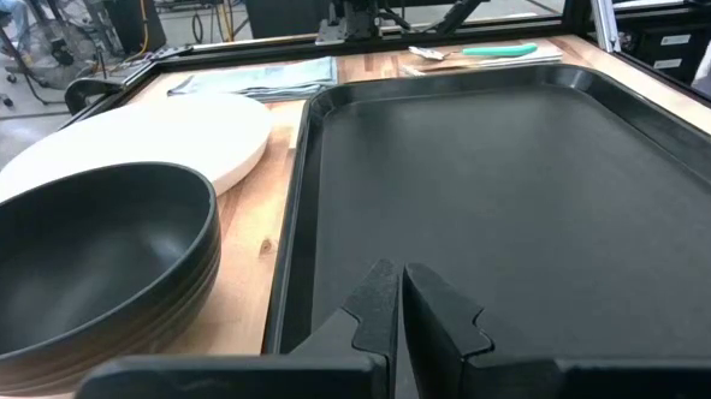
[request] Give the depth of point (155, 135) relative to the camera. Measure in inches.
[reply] 19.6
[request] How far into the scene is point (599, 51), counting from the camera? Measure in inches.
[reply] 23.8
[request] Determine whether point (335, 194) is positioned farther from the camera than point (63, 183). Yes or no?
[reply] yes
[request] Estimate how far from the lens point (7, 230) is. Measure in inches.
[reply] 9.3
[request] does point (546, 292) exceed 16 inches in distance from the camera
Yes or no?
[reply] no
